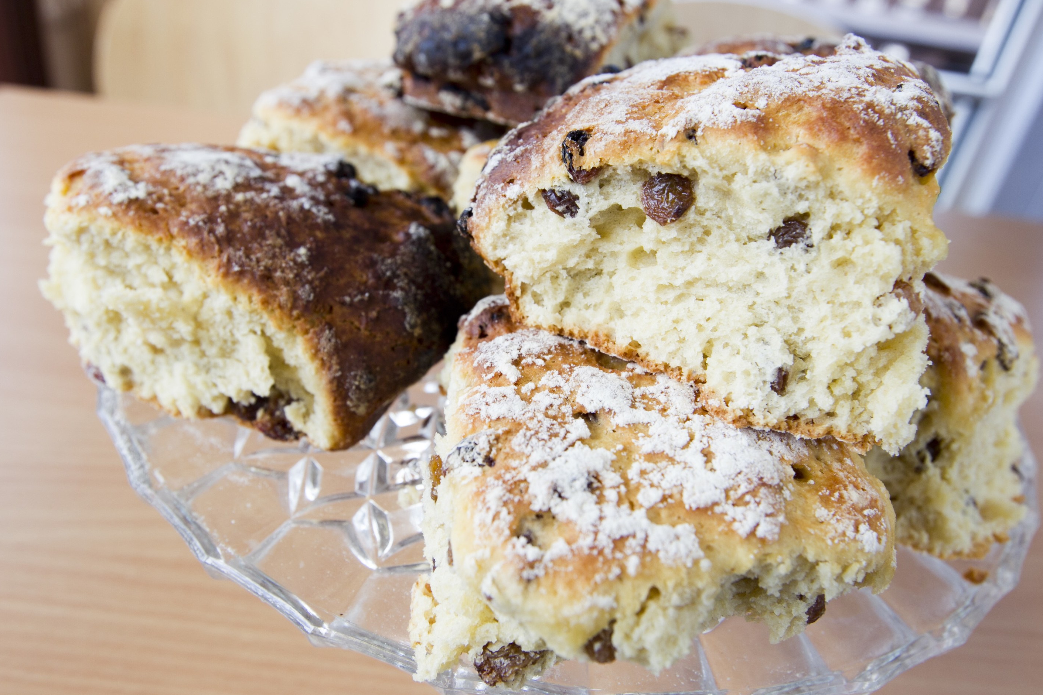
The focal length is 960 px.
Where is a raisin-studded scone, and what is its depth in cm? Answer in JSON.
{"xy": [736, 233], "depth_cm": 24.9}
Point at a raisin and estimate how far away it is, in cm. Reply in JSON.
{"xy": [505, 664], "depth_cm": 21.6}
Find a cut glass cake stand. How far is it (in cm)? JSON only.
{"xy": [378, 553], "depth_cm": 24.9}
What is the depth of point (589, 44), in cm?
33.1
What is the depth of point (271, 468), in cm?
27.0
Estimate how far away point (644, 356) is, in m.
0.264
